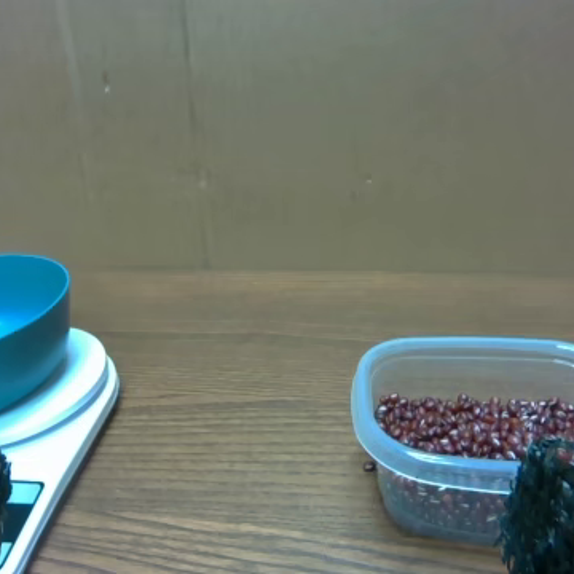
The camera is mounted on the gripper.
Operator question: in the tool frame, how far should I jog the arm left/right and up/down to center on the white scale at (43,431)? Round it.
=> Left: 0.15 m, down: 0.16 m
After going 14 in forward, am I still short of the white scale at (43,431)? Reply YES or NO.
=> NO
